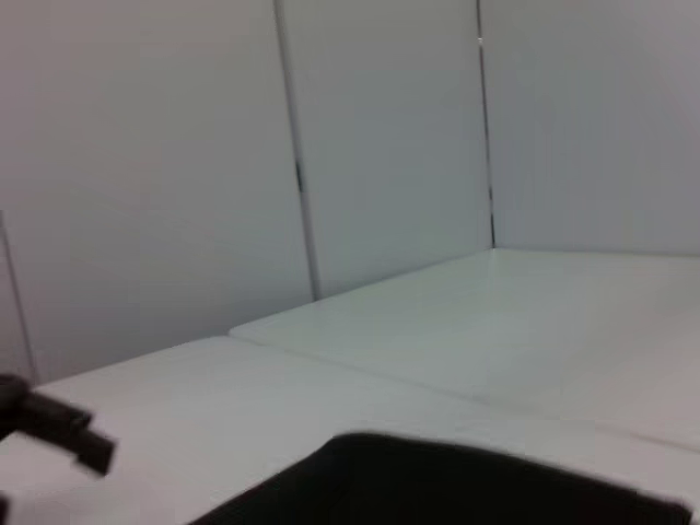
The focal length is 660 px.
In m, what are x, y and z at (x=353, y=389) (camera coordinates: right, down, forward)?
(-0.002, 0.113, 0.597)

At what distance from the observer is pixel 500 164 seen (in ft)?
3.862

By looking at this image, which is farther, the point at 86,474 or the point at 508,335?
the point at 508,335

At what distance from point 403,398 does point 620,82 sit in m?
0.671

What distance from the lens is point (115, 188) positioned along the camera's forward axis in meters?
0.821

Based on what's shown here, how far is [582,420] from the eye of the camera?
1.596 feet

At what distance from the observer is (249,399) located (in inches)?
23.71

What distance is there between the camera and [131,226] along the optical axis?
841 mm

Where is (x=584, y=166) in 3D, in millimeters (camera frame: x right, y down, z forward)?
(364, -156, 1063)

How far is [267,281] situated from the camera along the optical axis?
3.115 feet

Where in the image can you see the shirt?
[459,481]

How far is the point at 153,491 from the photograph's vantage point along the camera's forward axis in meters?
0.450

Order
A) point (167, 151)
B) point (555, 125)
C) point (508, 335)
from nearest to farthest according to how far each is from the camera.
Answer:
1. point (508, 335)
2. point (167, 151)
3. point (555, 125)

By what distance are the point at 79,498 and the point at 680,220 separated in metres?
0.870

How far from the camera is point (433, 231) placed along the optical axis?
3.707 ft

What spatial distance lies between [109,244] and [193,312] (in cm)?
14.2

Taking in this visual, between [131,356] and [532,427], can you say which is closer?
[532,427]

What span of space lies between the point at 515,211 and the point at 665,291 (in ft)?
1.301
